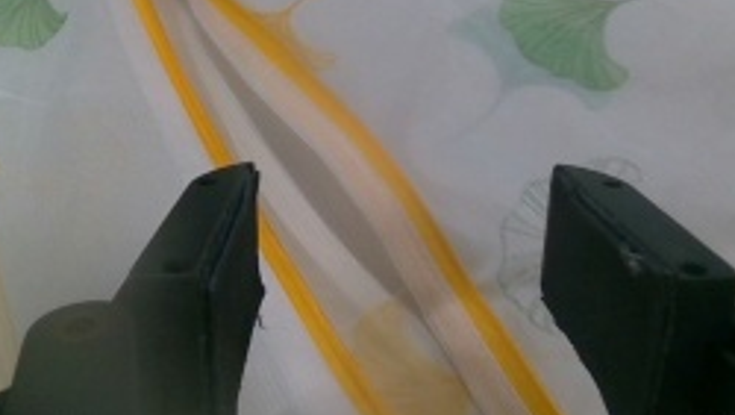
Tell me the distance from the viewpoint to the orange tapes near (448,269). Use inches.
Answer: Around 6.5 in.
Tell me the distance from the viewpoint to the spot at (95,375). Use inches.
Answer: Around 2.3 in.
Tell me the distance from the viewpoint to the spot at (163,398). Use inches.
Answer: Around 2.7 in.
